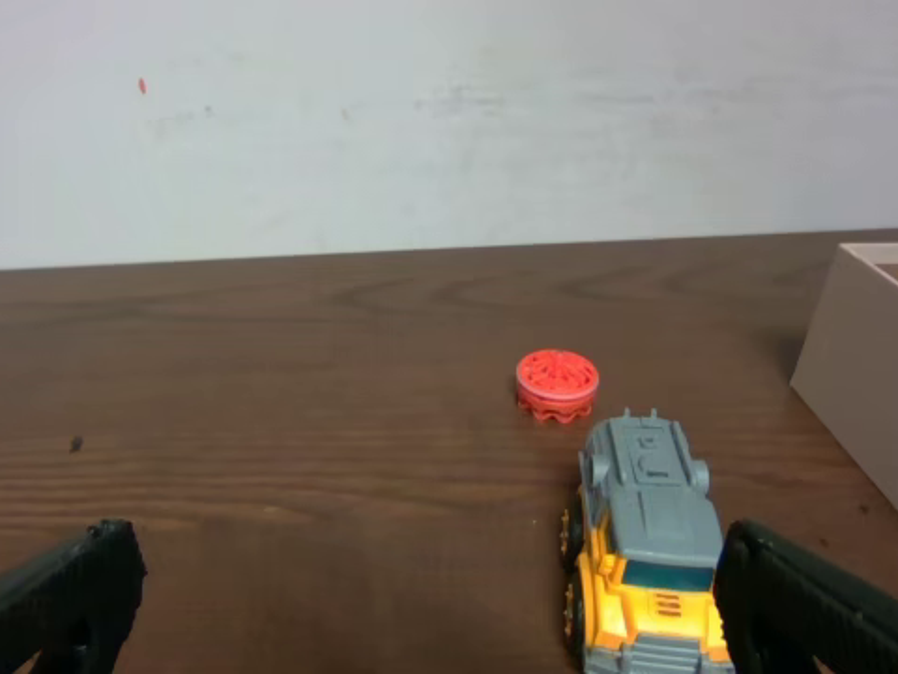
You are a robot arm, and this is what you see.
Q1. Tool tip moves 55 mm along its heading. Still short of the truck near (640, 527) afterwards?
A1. Yes

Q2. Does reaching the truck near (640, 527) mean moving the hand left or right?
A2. right

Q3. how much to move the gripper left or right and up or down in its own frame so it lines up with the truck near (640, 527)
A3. 83 mm to the right, 90 mm down

